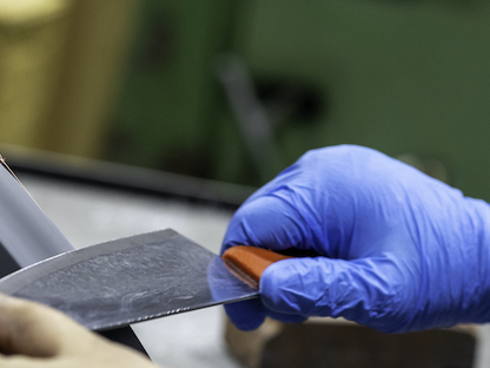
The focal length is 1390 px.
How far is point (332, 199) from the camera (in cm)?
62.6
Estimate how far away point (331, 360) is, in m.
0.803
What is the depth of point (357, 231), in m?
0.632
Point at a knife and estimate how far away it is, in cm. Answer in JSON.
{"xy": [126, 281], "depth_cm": 50.6}
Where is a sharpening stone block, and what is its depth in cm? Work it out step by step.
Position in the image: (353, 350)
Opposite edges: (226, 343), (474, 355)
Apparent size = √((474 - 226)² + (355 - 343)²) = 248 px
Actual size ≈ 14.3 cm
Depth = focal length × actual size / apparent size = 1390 × 14.3 / 248 = 80.1 cm
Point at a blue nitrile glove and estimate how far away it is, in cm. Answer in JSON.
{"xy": [378, 247], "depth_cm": 62.5}
